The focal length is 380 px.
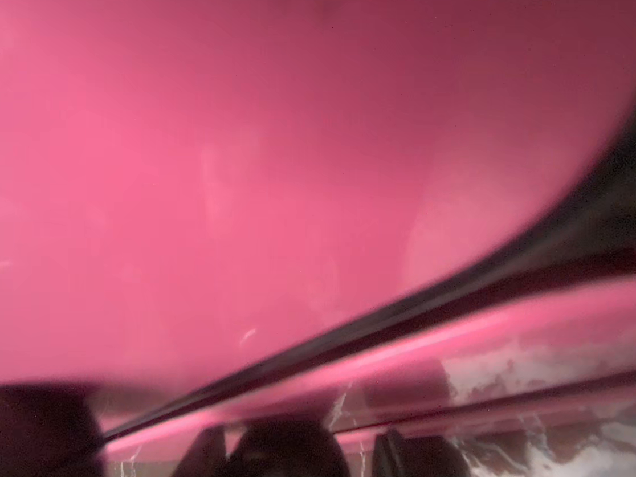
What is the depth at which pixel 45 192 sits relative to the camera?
0.123 ft

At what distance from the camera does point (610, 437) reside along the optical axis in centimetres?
12.9

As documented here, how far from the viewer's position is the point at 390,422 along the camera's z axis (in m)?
0.104

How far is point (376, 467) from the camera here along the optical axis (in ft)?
0.304

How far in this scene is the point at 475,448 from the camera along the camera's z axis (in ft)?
0.507

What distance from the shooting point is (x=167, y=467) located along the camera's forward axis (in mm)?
307

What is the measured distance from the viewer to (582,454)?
133 millimetres
